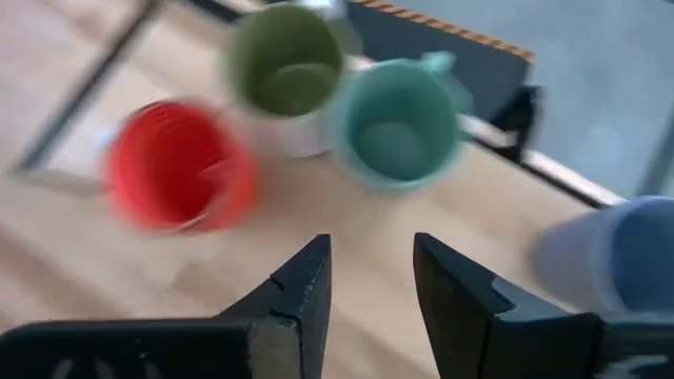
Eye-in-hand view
Operator: Up-down offset from the TCP line to the blue-grey mug @ (x=616, y=258), per the wrist camera (centimeters)?
Robot: Down by 10.4 centimetres
Operator: For the fingers to point straight at the teal mug @ (x=396, y=121), how much horizontal and vertical travel is needed (centimeters)?
Robot: Right by 3.7 centimetres, then up by 0.5 centimetres
Operator: What's the approach-axis offset to the blue-grey mug @ (x=616, y=258) from the fingertips (centimeters)?
Robot: 16.0 centimetres
Operator: By how much, and which way, is the blue-grey mug @ (x=616, y=258) off to the side of the gripper (centimeters)?
Robot: Right by 22.8 centimetres
Operator: How far must you still advance to be level with the teal mug @ (x=396, y=121) (centimeters)?
Robot: 21.6 centimetres
